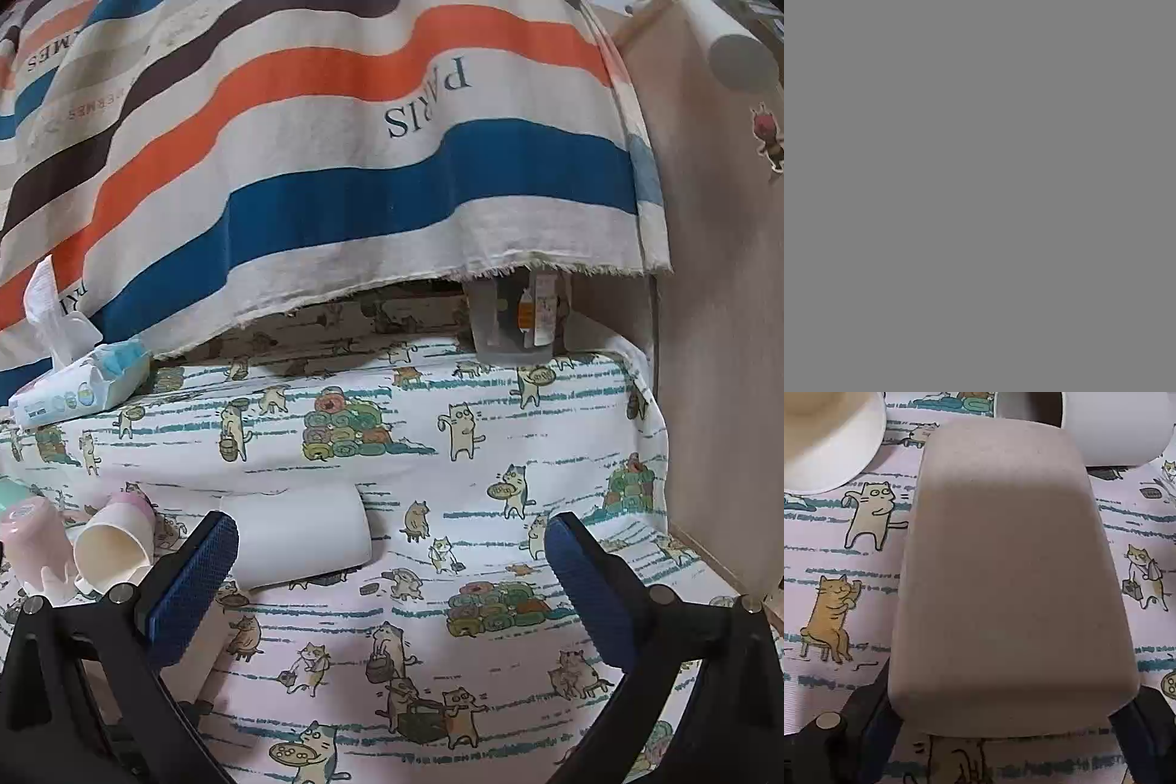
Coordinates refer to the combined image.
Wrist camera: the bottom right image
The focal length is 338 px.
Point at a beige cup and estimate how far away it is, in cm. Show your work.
Location: (1009, 572)
Edges: (900, 571), (1119, 589)
Apparent span = √((1119 - 900)² + (589 - 571)²) = 220 px
True span ≈ 5.8 cm
Distance = focal length × true span / apparent span = 338 × 5.8 / 220 = 8.9 cm
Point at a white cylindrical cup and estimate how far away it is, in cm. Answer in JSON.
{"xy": [1093, 408], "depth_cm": 17.3}
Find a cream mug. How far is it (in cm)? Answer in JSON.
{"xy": [811, 430], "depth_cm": 19.4}
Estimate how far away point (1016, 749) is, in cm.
11.6
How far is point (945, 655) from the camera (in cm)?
7.2
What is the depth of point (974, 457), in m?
0.107
